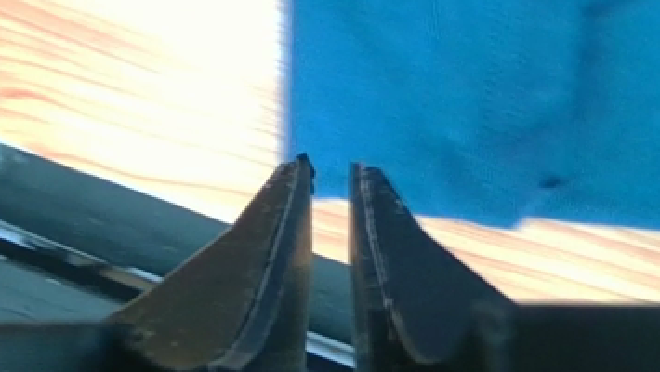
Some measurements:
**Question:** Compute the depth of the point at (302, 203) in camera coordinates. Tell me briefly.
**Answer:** In camera coordinates, the point at (302, 203) has a depth of 0.141 m.

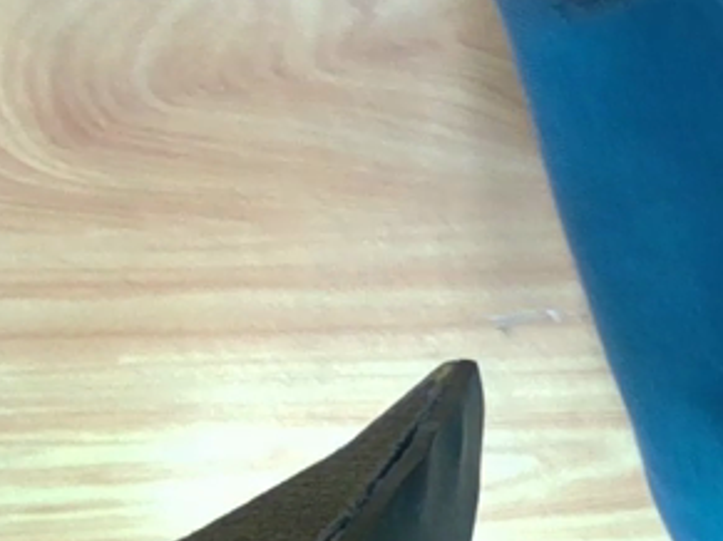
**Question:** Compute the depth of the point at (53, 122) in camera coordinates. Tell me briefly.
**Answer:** In camera coordinates, the point at (53, 122) has a depth of 0.190 m.

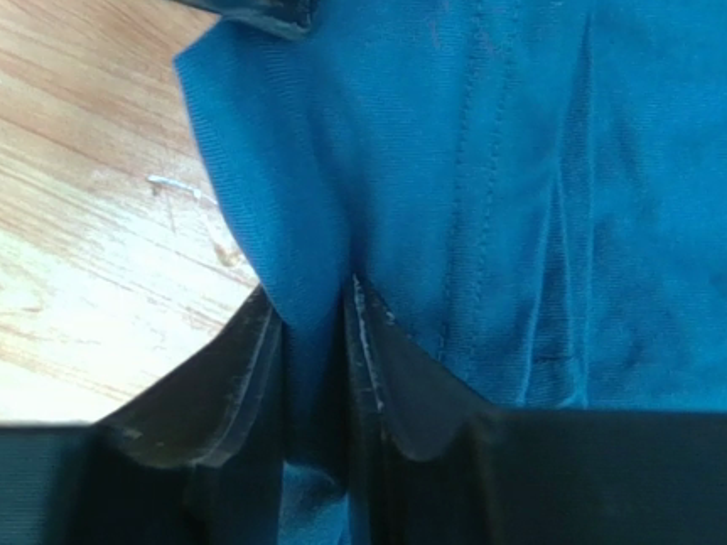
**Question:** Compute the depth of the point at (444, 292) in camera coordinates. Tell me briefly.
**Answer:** In camera coordinates, the point at (444, 292) has a depth of 0.153 m.

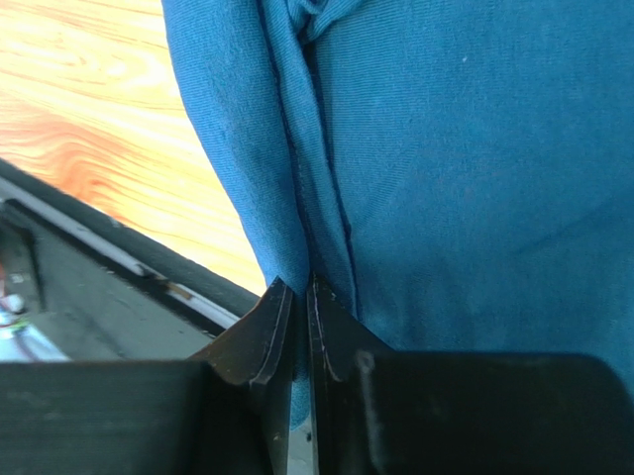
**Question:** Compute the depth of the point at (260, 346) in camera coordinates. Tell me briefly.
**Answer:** In camera coordinates, the point at (260, 346) has a depth of 0.084 m.

